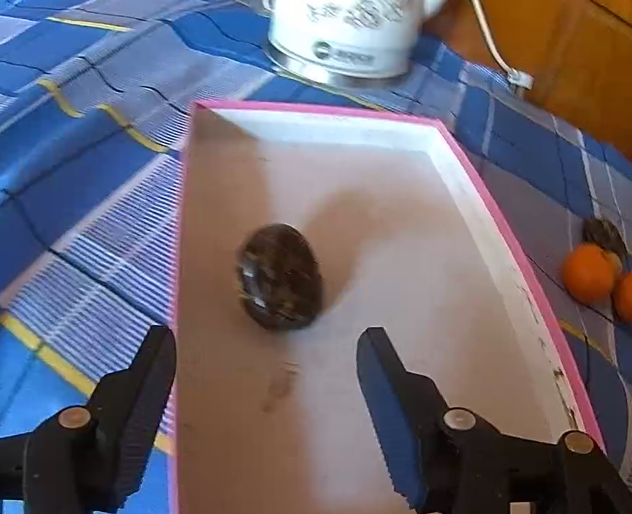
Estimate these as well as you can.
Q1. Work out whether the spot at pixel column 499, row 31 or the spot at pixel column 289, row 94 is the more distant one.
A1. The spot at pixel column 499, row 31

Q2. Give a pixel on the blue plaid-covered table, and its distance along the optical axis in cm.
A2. column 6, row 129, 23 cm

